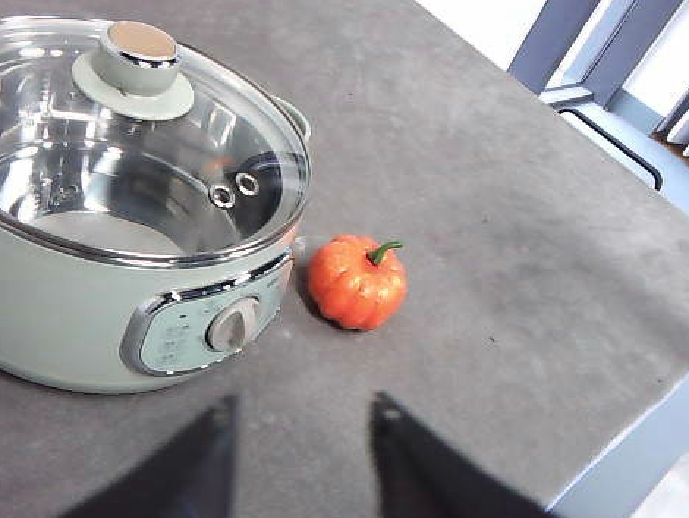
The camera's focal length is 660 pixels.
Are the camera and the pot seen at (47,297) separated by more than 0.7 m?
No.
How much distance separates the camera from the surface at (230,148) (meters)? Leave out the unit.
0.499
Tell me how far into the scene the surface at (686,294) sits, measured from the camera. I need it in meters. Leave out the unit.
0.794
Find the distance between the pot seen at (47,297) and the surface at (185,420). I need it in meters. Leave out the unit.
0.136
How far off is the surface at (538,511) from whoever took this picture (meters)? Leave out the unit.
0.087
What is the direct line distance between the surface at (342,460) and the surface at (686,294) (meters)? Leave out the unit.
0.528
Distance from camera to the surface at (201,119): does it exceed 1 m?
No.
Estimate depth: the surface at (185,420). I need it in meters. Leave out the unit.
0.435
